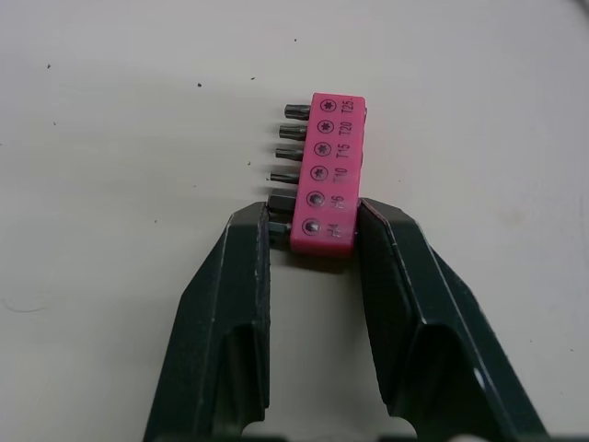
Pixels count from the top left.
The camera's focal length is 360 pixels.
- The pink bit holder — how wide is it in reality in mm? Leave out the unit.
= 15
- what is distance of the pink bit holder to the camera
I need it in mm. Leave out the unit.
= 94
